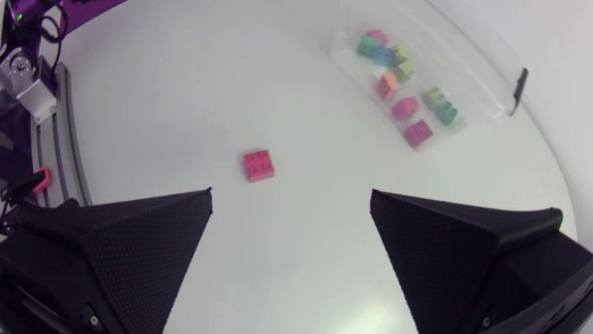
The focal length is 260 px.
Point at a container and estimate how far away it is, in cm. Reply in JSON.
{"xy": [452, 41], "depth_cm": 35.7}
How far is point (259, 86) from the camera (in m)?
0.384
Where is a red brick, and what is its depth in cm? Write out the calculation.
Position in the image: (259, 166)
Endpoints: (253, 149), (261, 179)
Size in pixels = sqrt((261 - 253)^2 + (179 - 149)^2) = 31 px
True size ≈ 3.8 cm
Depth = focal length * true size / size in pixels = 260 * 3.8 / 31 = 31.9 cm
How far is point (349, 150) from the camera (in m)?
0.357
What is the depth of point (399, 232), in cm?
7.9
